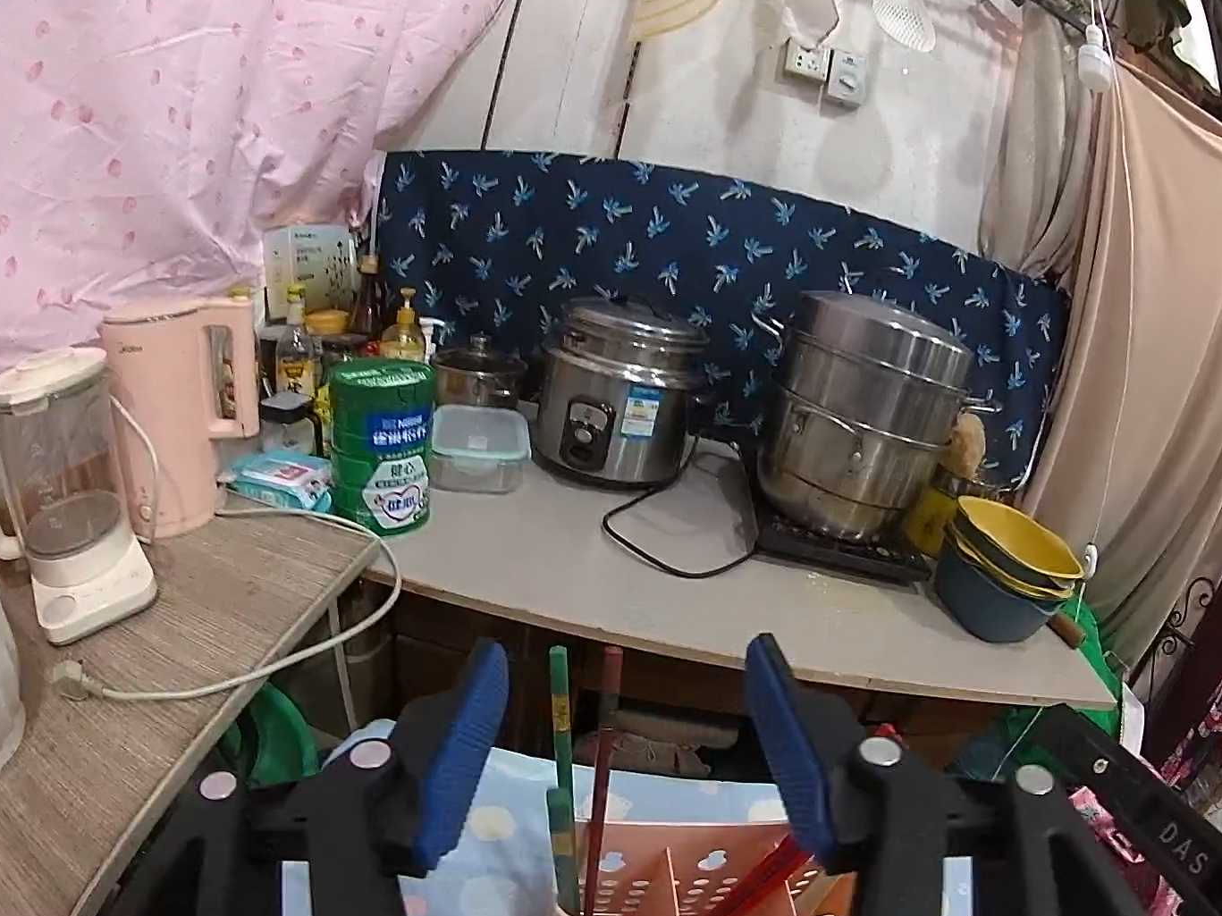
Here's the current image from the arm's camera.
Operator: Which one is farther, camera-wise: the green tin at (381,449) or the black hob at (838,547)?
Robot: The black hob
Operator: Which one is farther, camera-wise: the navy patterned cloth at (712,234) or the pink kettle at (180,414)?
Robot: The navy patterned cloth
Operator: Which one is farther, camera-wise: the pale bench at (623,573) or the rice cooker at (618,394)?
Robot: The rice cooker
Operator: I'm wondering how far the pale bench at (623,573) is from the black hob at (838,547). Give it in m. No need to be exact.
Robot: 0.31 meters
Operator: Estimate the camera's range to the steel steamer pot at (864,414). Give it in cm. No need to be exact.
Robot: 65 centimeters
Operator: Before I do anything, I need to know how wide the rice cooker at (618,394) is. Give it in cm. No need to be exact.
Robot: 22 centimeters
